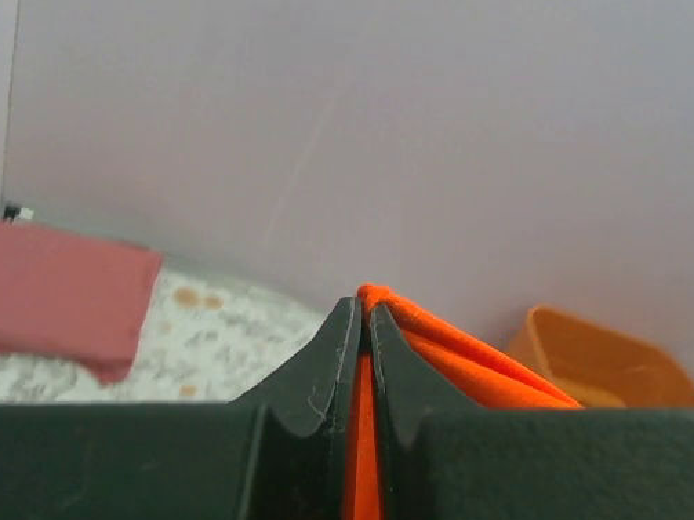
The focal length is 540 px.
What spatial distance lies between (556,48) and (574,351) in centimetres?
57.1

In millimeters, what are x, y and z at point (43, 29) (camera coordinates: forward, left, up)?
(649, 364, 277)

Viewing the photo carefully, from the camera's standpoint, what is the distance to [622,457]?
1.23 inches

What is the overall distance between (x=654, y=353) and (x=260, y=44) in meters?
0.89

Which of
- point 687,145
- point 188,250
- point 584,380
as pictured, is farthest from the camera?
point 584,380

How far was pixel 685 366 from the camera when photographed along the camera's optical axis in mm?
1011

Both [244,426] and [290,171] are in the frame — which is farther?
[290,171]

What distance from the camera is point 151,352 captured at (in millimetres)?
734

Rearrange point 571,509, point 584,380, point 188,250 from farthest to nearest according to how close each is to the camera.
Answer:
point 584,380
point 188,250
point 571,509

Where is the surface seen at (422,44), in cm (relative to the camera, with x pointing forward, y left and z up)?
(66.4, -9.5, 26.8)

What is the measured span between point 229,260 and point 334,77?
0.35m

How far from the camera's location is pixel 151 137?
2.455 ft

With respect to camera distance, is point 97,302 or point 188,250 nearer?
point 97,302

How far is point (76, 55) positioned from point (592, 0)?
634 mm

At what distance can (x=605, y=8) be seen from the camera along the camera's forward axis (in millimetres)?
630

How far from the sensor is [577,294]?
93.0 centimetres

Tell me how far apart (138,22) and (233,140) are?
184 mm

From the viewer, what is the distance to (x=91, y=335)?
0.69 metres

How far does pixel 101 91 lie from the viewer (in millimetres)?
704

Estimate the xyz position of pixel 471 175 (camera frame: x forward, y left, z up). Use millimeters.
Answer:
(781, -181, 123)

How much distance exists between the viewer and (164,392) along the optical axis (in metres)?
0.70

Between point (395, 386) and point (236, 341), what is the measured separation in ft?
2.46

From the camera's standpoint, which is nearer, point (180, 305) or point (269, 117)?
point (269, 117)
